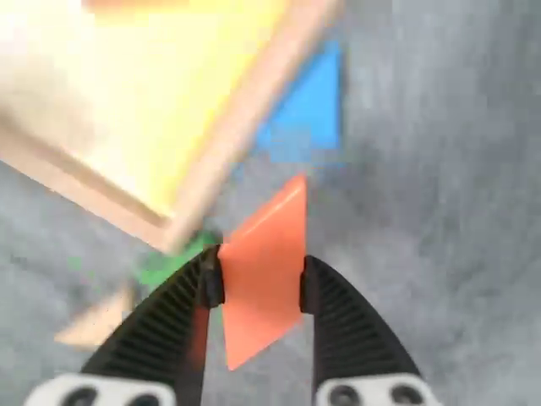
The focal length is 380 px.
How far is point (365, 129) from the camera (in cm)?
16.1
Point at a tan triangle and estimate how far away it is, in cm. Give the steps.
Pixel: (90, 329)
Edges: (72, 345), (133, 296)
Apparent span = sqrt((133 - 72)^2 + (345 - 296)^2) = 78 px
Physical span ≈ 3.9 cm
Distance from the camera = focal length * physical span / apparent span = 380 * 3.9 / 78 = 19.0 cm
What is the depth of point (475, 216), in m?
0.179
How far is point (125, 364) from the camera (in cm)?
8.0
